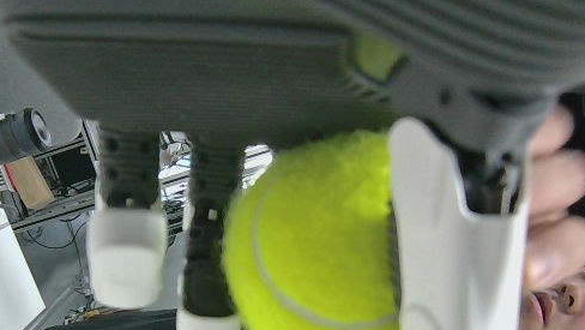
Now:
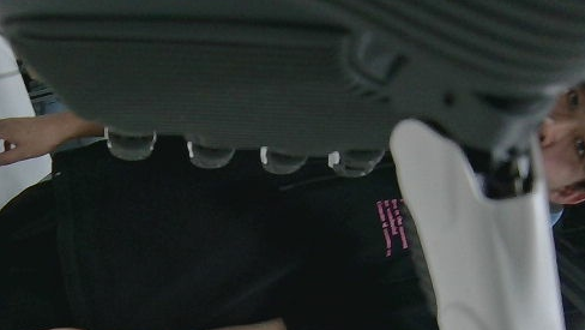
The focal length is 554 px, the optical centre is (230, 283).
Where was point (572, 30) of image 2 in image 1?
on the gripper
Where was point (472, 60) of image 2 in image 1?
on the gripper
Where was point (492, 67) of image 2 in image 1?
on the gripper
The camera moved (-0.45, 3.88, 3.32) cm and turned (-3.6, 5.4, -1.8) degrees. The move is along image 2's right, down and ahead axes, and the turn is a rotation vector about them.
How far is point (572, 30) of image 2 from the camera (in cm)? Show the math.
Match in image 1: it moves with the camera, so can't triangulate
Estimated depth: about 7.2 cm
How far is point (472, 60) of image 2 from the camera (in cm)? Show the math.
Match in image 1: it moves with the camera, so can't triangulate
Estimated depth: about 7.6 cm
